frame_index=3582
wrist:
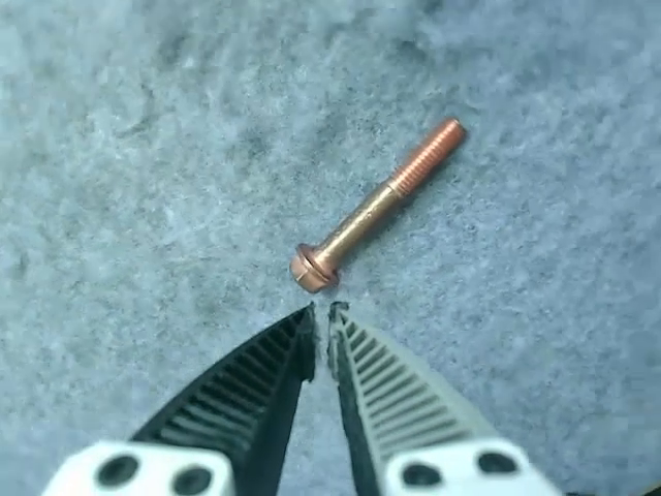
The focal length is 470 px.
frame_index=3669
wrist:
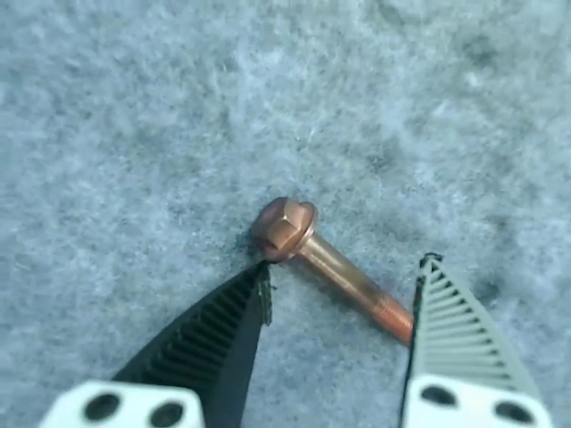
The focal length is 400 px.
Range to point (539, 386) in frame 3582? 177mm
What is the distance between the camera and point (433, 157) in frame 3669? 126mm
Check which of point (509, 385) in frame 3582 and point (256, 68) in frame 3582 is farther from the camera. point (509, 385) in frame 3582
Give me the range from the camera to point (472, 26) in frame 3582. 143mm
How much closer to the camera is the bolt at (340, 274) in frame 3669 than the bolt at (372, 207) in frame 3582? 33mm
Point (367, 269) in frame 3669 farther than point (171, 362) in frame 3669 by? 42mm
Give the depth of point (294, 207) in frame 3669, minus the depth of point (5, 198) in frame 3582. -65mm
